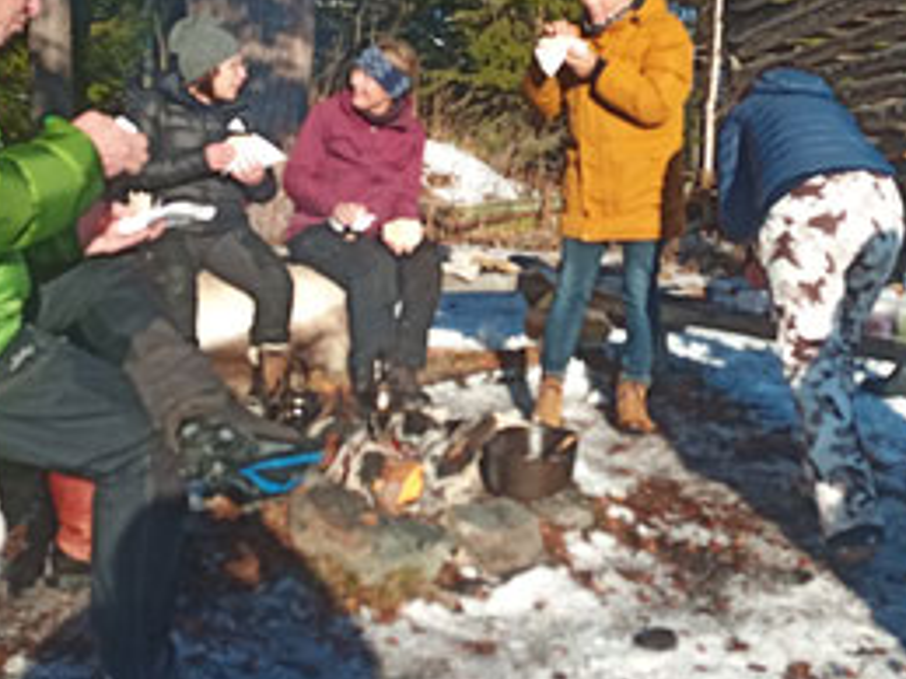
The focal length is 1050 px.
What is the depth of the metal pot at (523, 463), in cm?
379.9
